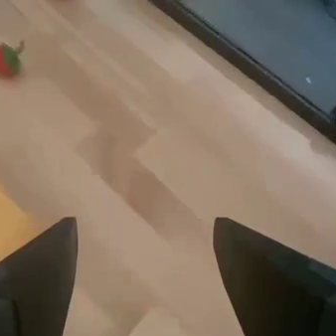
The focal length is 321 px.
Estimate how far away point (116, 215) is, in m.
0.34
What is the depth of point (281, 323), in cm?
7.2
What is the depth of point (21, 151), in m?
0.35
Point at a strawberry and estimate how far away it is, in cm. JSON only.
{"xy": [4, 60], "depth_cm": 39.1}
